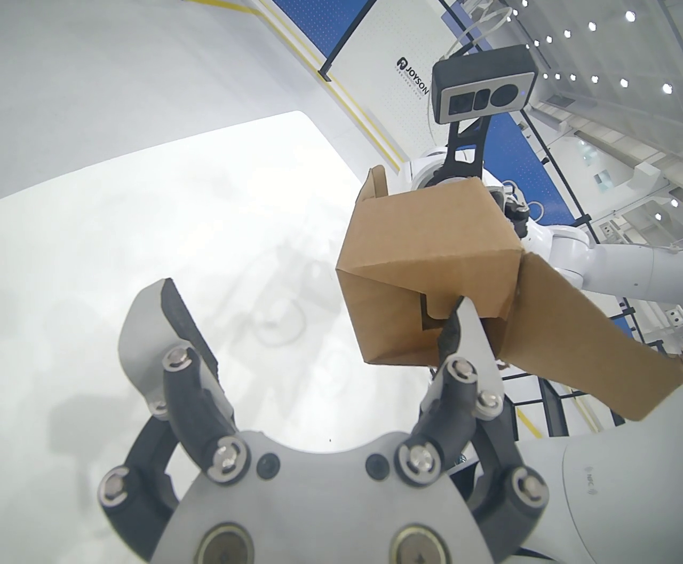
**Find the distance between the surface at (581, 303) and the camera. Tell me briefly.**
About 3.5 inches from the camera.

**Give me the range from the camera to the carton at (432, 257). Tell me briefly.**
4.4 inches or so.

**What's farther from the viewpoint: the surface at (74, 418) or the surface at (382, 114)? Answer in a sentence.**
It's the surface at (382, 114).

**How far back from the lens is the surface at (460, 28)? Answer in a sentence.**
It's 80.3 inches away.

**Which has the larger depth value, the surface at (86, 300) or the surface at (346, 120)? Answer in a sentence.**
I'd go with the surface at (346, 120).

**Guess how far the surface at (490, 394) is from the lens. Answer in a sentence.**
I'd estimate 3.1 inches.

